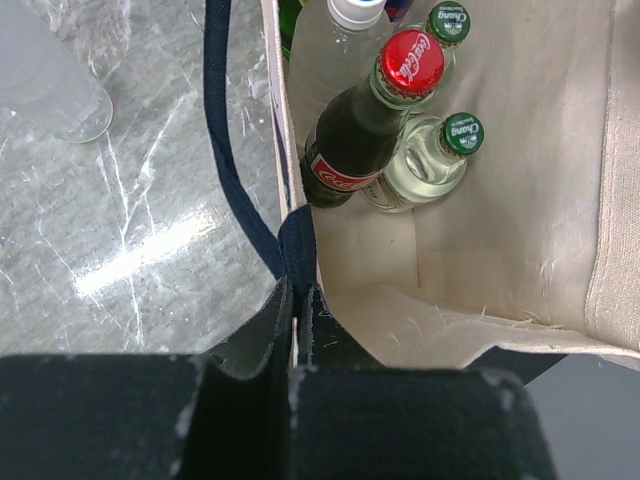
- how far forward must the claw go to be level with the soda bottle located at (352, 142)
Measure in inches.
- 4.0 inches
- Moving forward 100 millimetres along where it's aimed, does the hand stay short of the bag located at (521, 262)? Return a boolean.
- false
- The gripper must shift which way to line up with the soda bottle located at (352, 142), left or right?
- right
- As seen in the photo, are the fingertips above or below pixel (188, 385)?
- above
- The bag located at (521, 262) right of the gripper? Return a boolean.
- true
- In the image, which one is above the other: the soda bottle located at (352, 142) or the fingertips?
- the soda bottle located at (352, 142)
